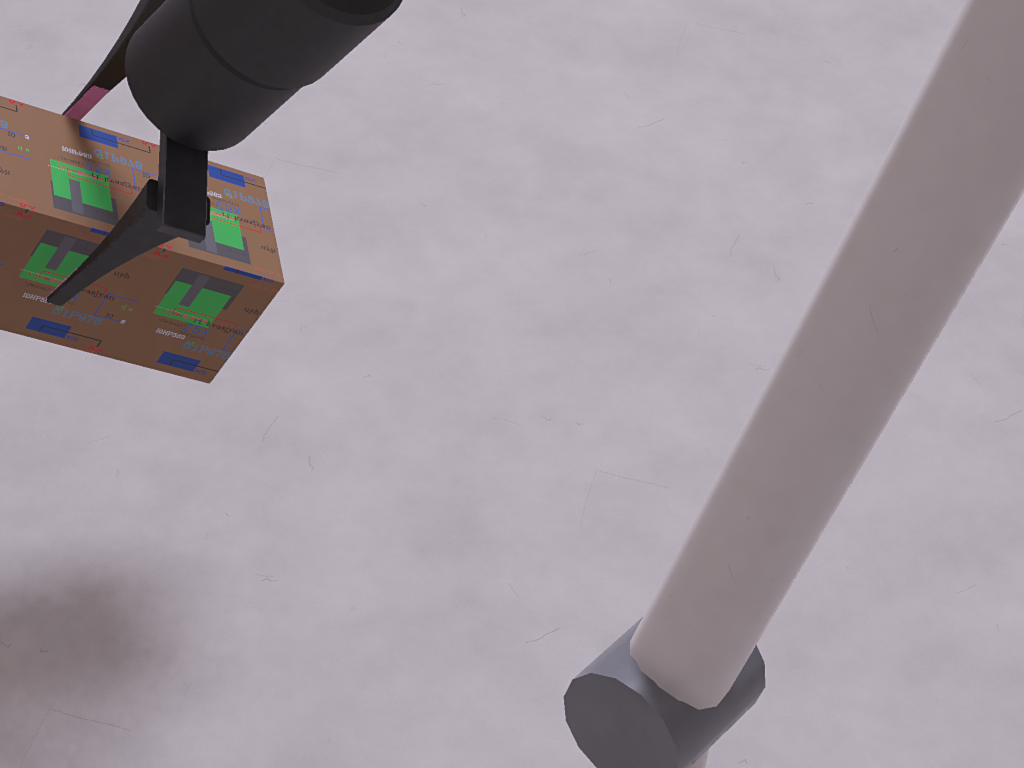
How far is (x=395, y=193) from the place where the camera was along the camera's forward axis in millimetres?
1532

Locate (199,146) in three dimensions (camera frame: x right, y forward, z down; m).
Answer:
(-0.125, 1.000, -0.095)

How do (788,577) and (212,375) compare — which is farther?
(212,375)

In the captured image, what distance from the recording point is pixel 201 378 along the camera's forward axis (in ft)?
3.811

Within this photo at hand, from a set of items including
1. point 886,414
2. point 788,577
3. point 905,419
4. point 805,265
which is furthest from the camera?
point 805,265

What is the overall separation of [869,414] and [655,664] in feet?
0.554

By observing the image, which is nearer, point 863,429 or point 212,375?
point 863,429

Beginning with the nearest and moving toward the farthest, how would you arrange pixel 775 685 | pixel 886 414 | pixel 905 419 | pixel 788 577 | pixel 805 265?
pixel 886 414 → pixel 788 577 → pixel 775 685 → pixel 905 419 → pixel 805 265

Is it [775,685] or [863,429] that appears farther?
[775,685]

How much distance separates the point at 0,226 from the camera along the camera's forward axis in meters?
1.063

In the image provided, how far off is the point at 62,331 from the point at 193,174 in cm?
15.3

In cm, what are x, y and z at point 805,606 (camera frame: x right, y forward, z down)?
(15.2, 129.0, 11.5)

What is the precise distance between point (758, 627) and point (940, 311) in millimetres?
180

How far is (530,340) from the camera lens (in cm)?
143.6

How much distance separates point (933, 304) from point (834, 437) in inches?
2.75

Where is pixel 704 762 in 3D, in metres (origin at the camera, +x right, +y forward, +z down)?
(0.078, 1.009, 0.153)

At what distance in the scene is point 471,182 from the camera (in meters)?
1.548

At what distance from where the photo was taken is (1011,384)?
1.442 metres

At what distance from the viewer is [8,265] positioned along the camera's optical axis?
1.081 m

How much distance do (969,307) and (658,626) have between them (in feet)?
1.988

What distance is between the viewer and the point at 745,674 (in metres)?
0.985

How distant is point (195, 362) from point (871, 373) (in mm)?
427

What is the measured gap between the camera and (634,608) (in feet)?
4.196
